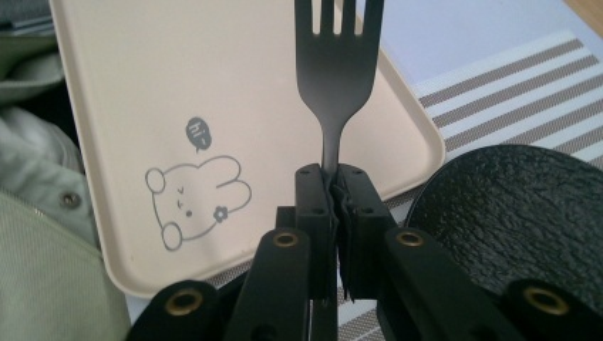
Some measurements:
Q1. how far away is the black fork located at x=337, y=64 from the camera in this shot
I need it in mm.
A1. 96 millimetres

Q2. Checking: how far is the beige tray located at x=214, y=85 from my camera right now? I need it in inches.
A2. 10.9 inches

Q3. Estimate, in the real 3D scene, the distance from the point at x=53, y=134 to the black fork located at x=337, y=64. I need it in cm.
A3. 33.3 centimetres

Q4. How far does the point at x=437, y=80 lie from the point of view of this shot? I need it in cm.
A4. 29.3 centimetres

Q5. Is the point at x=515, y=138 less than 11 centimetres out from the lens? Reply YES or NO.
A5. NO

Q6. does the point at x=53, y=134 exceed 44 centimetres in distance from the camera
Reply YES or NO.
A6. NO

